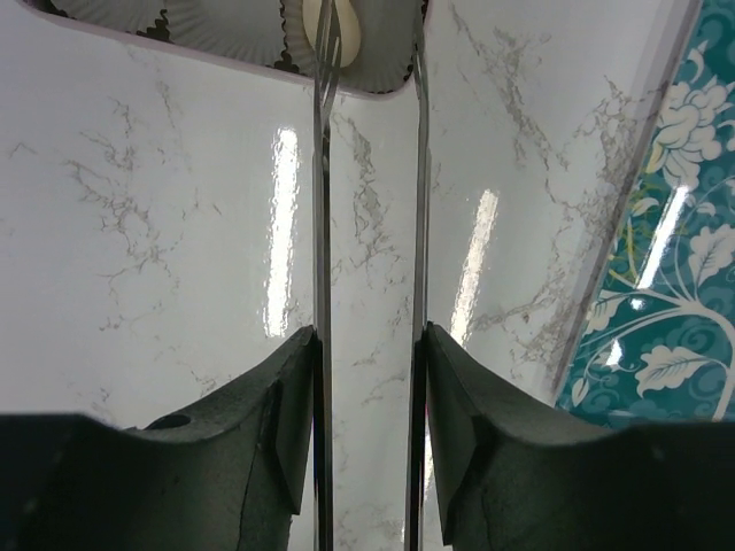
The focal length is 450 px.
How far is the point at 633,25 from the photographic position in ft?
0.82

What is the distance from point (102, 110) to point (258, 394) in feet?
0.81

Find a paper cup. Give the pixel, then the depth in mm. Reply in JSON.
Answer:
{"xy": [385, 57], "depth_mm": 245}

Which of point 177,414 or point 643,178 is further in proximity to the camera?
point 643,178

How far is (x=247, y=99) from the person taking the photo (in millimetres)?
259

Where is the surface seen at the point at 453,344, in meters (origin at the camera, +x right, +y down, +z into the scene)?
(0.021, 0.018, 0.122)

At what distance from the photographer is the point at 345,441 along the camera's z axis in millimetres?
354

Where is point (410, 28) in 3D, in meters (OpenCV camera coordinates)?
(0.020, -0.135, 0.242)

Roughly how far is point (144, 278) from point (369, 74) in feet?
0.64

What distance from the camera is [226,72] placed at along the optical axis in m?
0.25

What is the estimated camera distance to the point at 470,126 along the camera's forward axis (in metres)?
0.27

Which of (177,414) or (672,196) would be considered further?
(672,196)

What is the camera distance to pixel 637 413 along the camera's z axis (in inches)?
13.80

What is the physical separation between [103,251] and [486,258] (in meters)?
0.25

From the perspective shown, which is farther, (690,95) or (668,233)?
(668,233)

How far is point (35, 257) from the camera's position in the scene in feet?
0.95

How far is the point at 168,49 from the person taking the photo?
229 millimetres

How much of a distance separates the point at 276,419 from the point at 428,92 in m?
0.23
